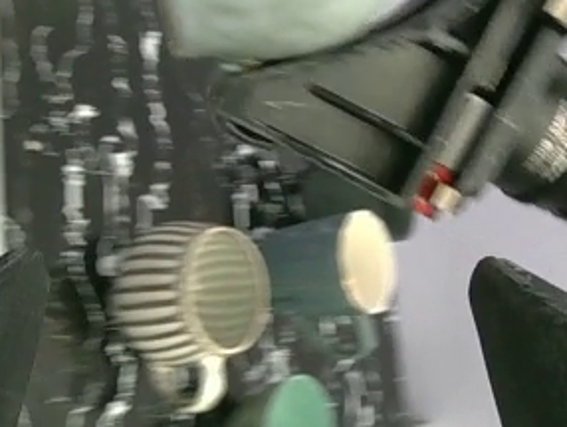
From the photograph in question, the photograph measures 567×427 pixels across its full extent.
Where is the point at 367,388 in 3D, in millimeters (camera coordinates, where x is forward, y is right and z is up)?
(829, 89, -184)

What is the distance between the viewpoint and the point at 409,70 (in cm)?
28.7

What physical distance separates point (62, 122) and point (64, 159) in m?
0.03

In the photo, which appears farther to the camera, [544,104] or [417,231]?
[417,231]

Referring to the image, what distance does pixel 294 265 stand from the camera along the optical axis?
24.80 inches

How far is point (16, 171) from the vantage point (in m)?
0.50

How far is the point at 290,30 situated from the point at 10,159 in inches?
11.75

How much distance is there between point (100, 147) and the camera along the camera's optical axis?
559mm

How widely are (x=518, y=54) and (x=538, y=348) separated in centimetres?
19.1

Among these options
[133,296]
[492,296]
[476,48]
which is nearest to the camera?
[492,296]

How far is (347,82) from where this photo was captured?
0.936 ft

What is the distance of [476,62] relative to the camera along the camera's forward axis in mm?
282

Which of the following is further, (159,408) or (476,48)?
(159,408)

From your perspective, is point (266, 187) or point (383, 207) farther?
point (383, 207)

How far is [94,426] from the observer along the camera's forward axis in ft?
1.70

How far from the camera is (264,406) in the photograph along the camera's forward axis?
593mm

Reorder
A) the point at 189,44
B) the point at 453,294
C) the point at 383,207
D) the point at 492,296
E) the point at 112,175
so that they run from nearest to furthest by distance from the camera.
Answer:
the point at 492,296 < the point at 189,44 < the point at 112,175 < the point at 383,207 < the point at 453,294

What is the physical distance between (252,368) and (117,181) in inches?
8.25

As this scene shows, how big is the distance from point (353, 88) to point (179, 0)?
0.246 ft

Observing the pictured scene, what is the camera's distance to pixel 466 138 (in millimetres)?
288

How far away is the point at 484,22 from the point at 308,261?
0.36 metres

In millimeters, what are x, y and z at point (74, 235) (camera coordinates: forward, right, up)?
(528, -144, -15)

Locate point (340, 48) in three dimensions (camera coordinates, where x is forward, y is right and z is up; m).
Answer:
(0.280, 0.020, 0.060)
